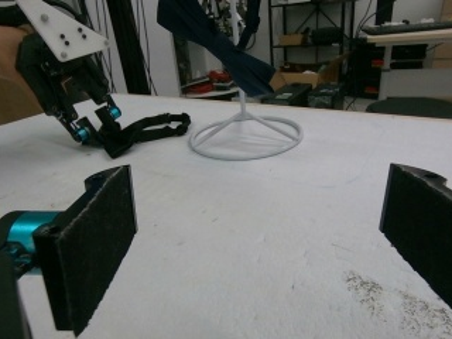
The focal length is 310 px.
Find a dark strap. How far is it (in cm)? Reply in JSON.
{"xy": [119, 139], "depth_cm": 37.4}
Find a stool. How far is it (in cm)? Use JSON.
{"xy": [428, 108], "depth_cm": 105.9}
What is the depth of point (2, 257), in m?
0.061
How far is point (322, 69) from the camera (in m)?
2.419
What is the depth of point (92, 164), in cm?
34.8
